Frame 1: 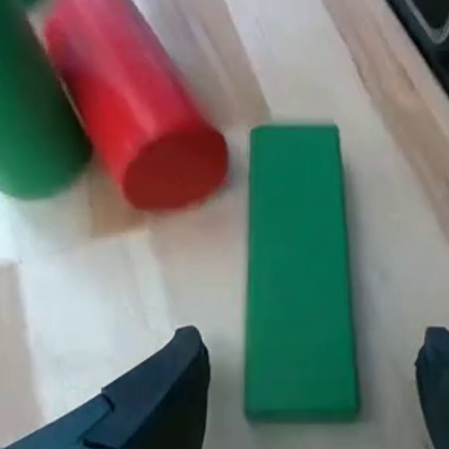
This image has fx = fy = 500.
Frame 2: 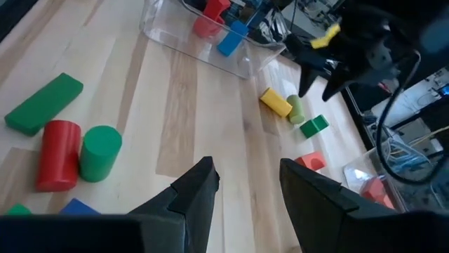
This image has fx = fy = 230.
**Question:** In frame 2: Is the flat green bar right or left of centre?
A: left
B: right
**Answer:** A

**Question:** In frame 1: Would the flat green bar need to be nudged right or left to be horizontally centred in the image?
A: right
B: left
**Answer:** B

